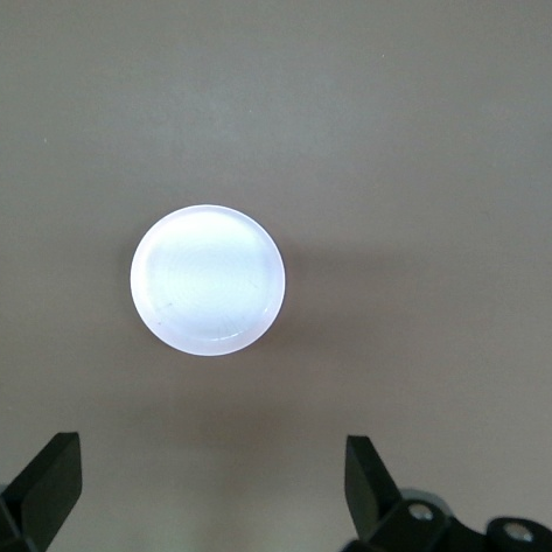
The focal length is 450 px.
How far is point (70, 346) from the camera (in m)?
0.58
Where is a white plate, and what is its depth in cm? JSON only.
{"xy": [209, 273], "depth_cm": 55.5}
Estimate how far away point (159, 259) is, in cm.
55.1
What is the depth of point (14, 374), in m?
0.59
